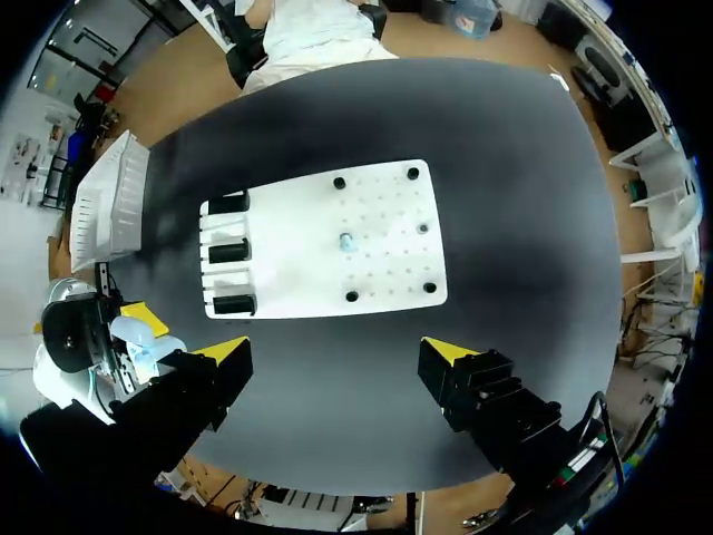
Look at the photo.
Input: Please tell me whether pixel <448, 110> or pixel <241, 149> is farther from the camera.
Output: pixel <241, 149>
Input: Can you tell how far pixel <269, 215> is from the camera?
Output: 264 mm
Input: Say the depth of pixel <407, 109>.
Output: 249 mm
